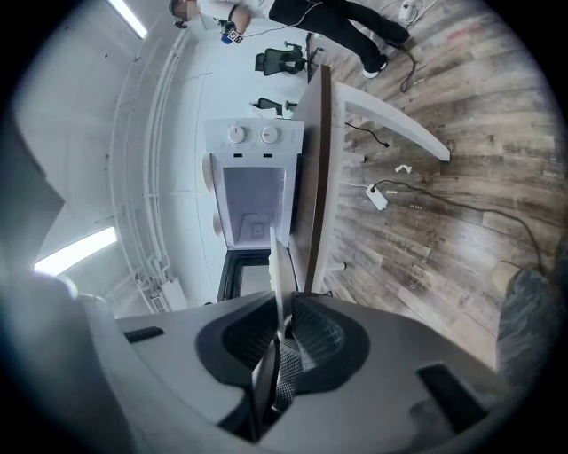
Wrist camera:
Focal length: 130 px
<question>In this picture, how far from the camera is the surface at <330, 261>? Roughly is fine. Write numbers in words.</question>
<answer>One hundred sixty-seven centimetres.</answer>
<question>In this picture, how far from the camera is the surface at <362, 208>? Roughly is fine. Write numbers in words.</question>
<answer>One hundred eight centimetres.</answer>
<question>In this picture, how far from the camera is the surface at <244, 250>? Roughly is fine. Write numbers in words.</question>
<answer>Forty-seven centimetres.</answer>
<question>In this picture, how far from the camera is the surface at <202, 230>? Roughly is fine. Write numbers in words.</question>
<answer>Two hundred thirty-five centimetres.</answer>
